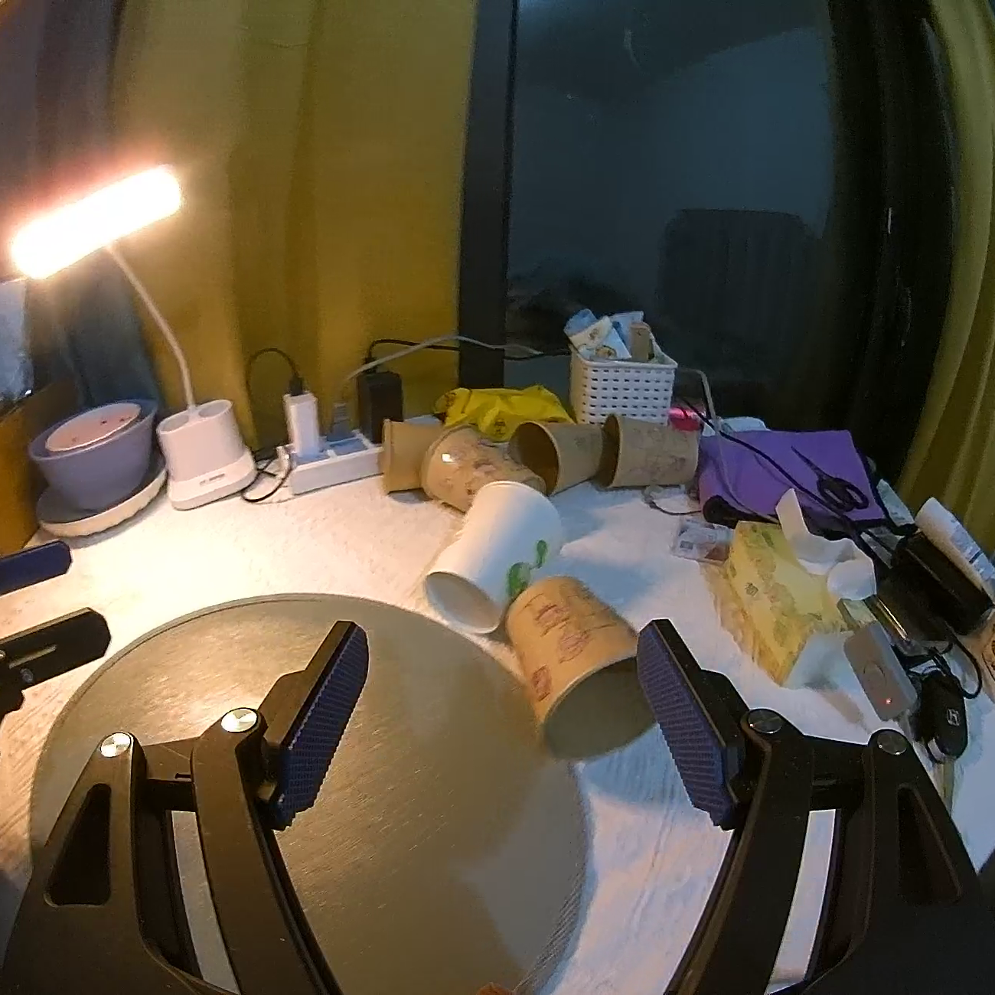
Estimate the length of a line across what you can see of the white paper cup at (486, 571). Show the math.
Real size ≈ 10.3 cm
Endpoints: (453, 625), (536, 490)
Size in the image = √((536 - 453)² + (625 - 490)²) = 158 px
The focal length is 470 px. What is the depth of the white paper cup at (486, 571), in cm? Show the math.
Depth = focal length · real size / size in the image = 470 · 10.3 / 158 = 30.6 cm
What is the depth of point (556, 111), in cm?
44.9
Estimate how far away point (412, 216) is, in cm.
39.1
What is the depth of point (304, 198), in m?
0.36
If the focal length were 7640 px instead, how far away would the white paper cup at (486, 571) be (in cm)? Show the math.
Depth = focal length · real size / size in the image = 7640 · 10.3 / 158 = 498.1 cm
